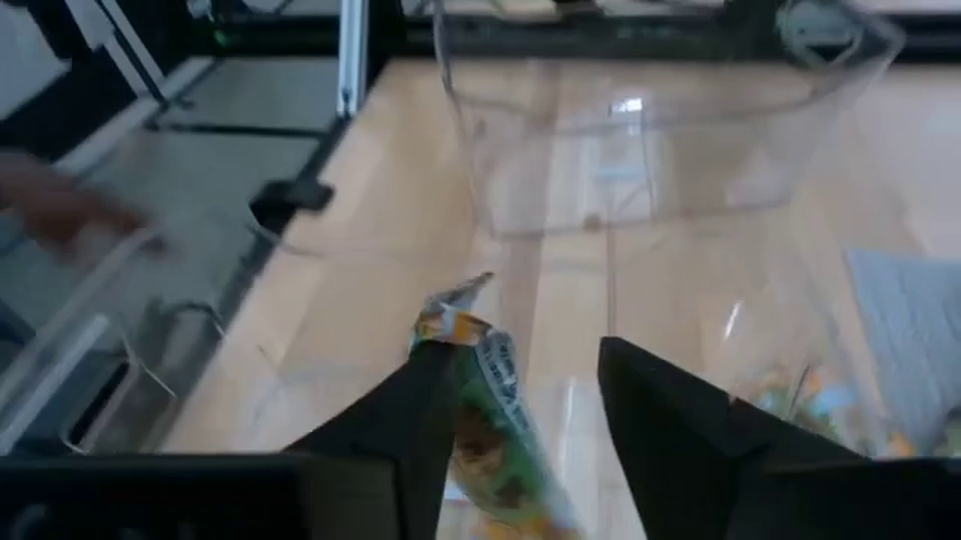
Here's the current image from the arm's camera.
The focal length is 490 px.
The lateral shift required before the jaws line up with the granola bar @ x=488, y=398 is 1 cm to the left.
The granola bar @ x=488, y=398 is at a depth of 10 cm.
